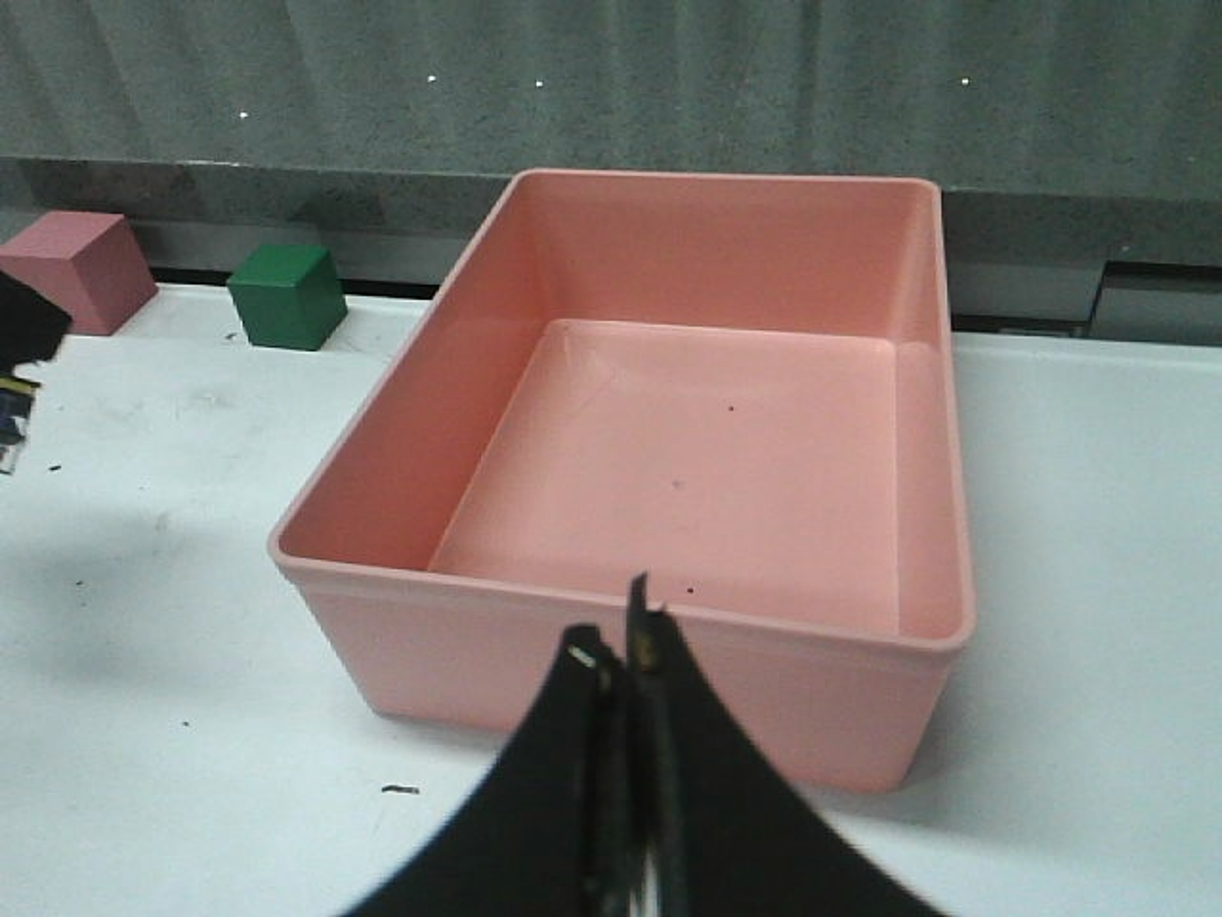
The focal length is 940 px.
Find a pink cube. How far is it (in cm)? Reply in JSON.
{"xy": [83, 258], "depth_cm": 61.5}
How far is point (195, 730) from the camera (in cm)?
39.9
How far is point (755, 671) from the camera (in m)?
0.31
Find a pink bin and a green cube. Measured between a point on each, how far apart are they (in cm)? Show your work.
Pink bin: at (676, 377), depth ~ 56.0 cm
Green cube: at (287, 291), depth ~ 58.5 cm
Offset across the image ~ 24.6 cm
Depth offset = 58.5 - 56.0 = 2.5 cm
Straight-line distance = sqrt(offset across the image**2 + depth offset**2) = sqrt(24.6**2 + 2.5**2) = 24.7 cm
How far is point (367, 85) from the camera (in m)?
0.71
